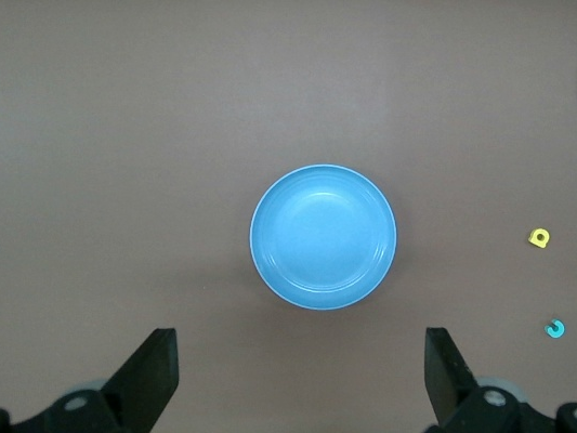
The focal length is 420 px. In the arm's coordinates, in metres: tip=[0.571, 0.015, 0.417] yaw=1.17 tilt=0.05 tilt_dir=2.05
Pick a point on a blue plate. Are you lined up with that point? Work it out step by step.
Blue plate: at (322, 237)
Where the gripper would land: (312, 208)
Gap right in the image ≈ 0.012 m
Gap up in the image ≈ -0.041 m
Image right, in the arm's axes = (cos(yaw), sin(yaw)) = (cos(1.17), sin(1.17)) = (0.390, 0.921)
Image up, in the arm's axes = (-sin(yaw), cos(yaw)) = (-0.921, 0.390)
Move = gap right * image right + gap up * image up = 0.012 * (0.390, 0.921) + (-0.041) * (-0.921, 0.390) = (0.042, -0.005) m
New position = tip + move = (0.571, 0.015) + (0.042, -0.005) = (0.613, 0.010) m
Distance to move = sqrt(0.042^2 + (-0.005)^2) = 0.042 m
Lined up (within 0.02 m)? 0.042 >= 0.02, so no
